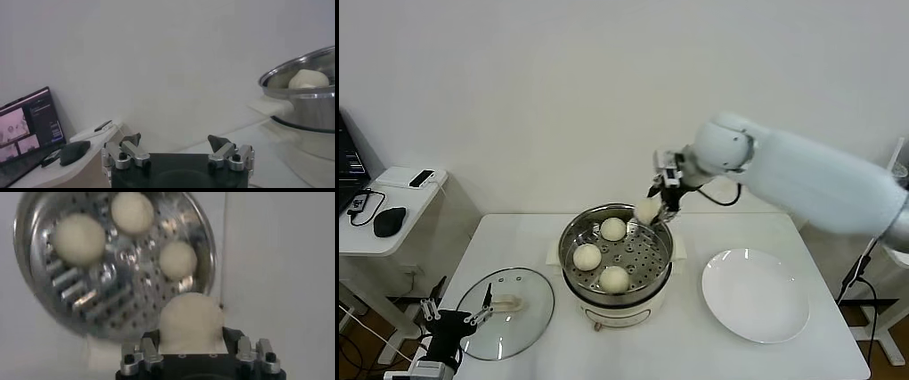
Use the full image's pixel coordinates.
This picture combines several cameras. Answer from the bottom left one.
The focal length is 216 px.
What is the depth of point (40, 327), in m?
0.430
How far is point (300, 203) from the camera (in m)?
0.477
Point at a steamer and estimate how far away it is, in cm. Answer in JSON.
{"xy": [113, 246], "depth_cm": 38.2}
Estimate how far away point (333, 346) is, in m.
0.359
